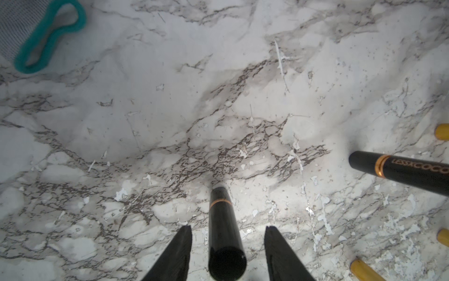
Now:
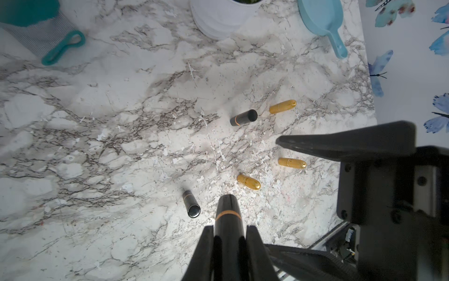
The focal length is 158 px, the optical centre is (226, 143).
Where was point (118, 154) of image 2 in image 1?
[147, 223]
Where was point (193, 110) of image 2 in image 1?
[279, 141]
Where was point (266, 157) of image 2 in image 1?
[414, 228]
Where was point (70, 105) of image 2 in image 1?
[73, 142]
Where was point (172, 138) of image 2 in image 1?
[237, 195]
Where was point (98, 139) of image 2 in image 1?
[117, 199]
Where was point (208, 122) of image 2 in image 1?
[306, 163]
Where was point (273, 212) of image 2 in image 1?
out of view
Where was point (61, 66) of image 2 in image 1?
[54, 71]
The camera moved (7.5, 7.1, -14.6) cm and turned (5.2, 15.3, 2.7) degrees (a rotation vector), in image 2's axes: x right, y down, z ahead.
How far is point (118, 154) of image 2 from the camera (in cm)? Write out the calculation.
Match in image 1: (147, 223)
Lens distortion: small, but non-square pixels can throw off triangulation
Estimated depth ≈ 26.5 cm
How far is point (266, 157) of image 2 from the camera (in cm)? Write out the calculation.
Match in image 1: (414, 228)
Lens distortion: small, but non-square pixels can throw off triangulation
Estimated depth ≈ 37.5 cm
